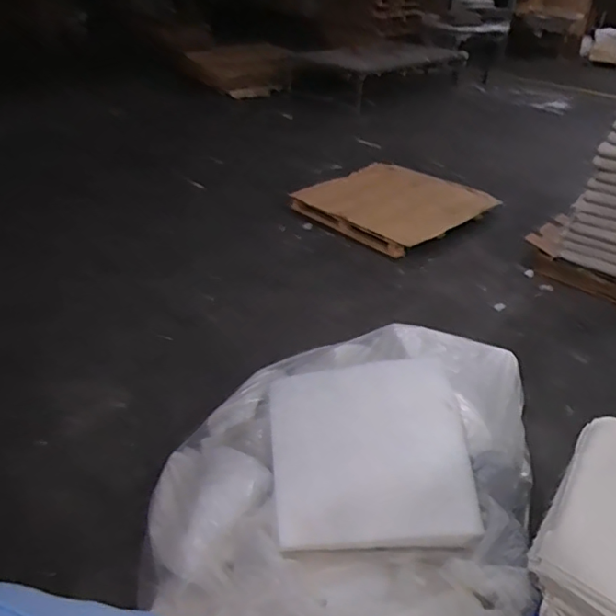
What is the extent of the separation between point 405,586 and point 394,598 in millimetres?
46

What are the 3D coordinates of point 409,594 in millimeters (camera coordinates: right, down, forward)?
(236, 667, 1220)

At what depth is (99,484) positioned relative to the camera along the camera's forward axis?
193.8cm

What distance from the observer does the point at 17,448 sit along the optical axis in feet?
6.196

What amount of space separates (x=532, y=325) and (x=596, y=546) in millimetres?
1717

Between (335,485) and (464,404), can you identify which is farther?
(464,404)

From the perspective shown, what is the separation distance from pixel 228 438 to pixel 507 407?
35.22 inches

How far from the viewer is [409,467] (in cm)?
143.4

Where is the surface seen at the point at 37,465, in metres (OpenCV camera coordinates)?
(-0.983, 0.572, 1.903)

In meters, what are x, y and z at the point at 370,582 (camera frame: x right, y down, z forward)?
(0.147, 0.652, 1.245)

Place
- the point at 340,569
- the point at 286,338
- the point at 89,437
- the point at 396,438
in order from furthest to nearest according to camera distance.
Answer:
the point at 286,338 → the point at 89,437 → the point at 396,438 → the point at 340,569

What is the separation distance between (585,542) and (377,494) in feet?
1.620

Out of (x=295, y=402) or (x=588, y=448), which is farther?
(x=295, y=402)

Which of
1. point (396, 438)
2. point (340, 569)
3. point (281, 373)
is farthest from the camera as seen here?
point (281, 373)

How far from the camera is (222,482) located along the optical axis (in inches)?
56.21

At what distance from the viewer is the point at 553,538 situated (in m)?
1.093

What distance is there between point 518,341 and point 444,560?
1.521 meters

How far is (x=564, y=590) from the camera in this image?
42.35 inches

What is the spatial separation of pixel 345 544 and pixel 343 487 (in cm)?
13.9

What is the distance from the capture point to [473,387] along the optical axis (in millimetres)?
1681

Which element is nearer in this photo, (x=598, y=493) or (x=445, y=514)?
(x=598, y=493)

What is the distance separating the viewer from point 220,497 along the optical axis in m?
1.378

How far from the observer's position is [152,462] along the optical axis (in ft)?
6.545
